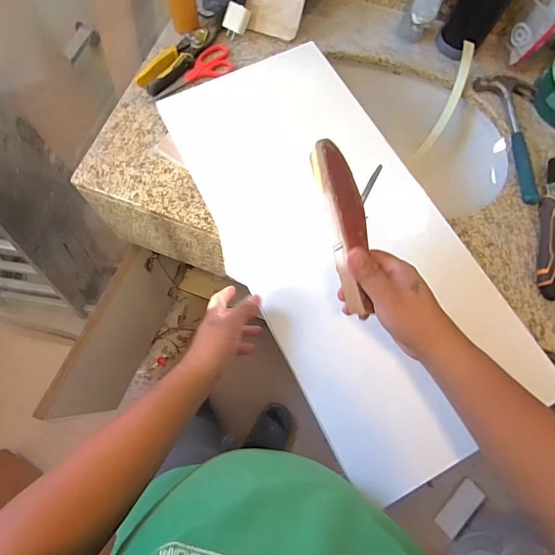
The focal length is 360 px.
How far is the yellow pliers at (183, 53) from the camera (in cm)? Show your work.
Opposite edges: (142, 88), (222, 15)
Real span across the view ≈ 20.3 cm
Apparent span = √((222 - 142)² + (88 - 15)²) = 108 px
Distance from the camera = focal length × real span / apparent span = 360 × 20.3 / 108 = 67.7 cm
